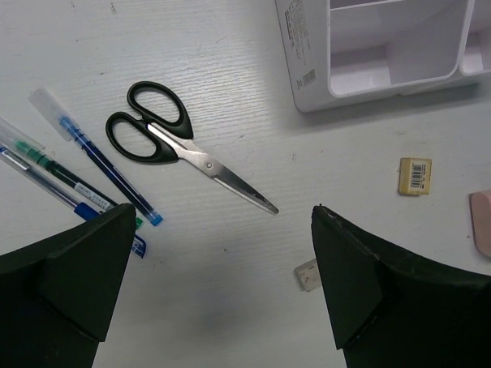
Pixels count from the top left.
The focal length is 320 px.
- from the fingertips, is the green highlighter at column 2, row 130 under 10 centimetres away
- No.
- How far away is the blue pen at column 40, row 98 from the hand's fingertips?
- 19.5 centimetres.
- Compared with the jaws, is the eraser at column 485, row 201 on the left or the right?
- Right.
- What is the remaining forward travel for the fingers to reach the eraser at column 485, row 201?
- 8.2 centimetres.
